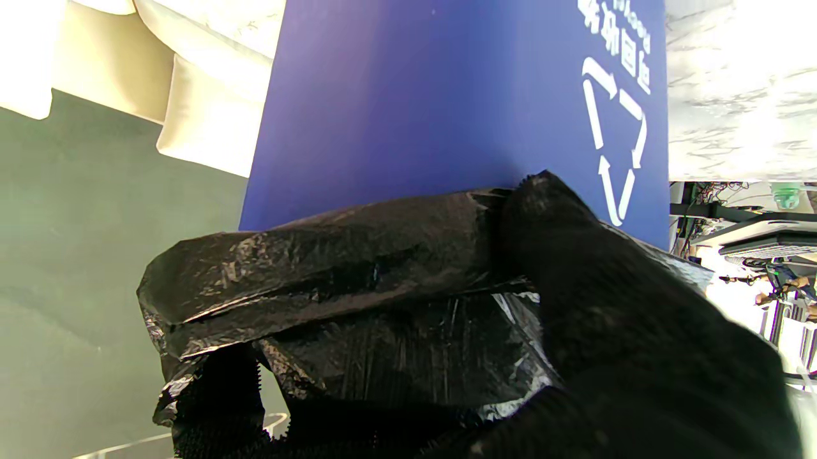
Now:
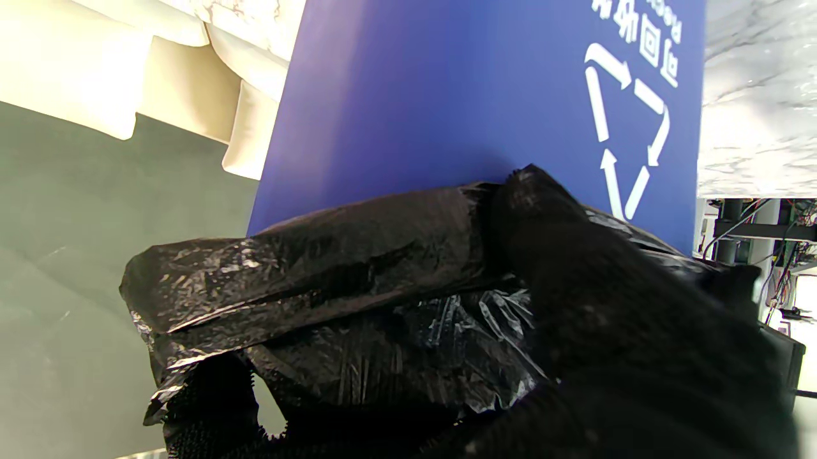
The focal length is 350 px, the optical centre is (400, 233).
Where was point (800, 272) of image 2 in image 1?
[698, 243]
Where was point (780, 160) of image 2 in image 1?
[685, 150]
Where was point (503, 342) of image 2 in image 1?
moved
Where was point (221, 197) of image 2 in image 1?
[158, 182]
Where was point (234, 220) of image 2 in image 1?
[175, 209]
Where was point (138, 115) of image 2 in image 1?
[54, 91]
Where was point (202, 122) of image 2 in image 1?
[132, 100]
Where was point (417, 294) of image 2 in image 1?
moved
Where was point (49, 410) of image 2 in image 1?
out of view
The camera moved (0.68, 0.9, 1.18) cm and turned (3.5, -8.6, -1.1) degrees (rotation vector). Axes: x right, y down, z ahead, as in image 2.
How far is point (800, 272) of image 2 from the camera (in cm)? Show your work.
Match in image 1: (698, 243)
Lens distortion: too large to triangulate
Depth ≈ 251.1 cm
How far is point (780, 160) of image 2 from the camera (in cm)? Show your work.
Match in image 1: (685, 150)
Lens distortion: too large to triangulate
Depth ≈ 48.1 cm
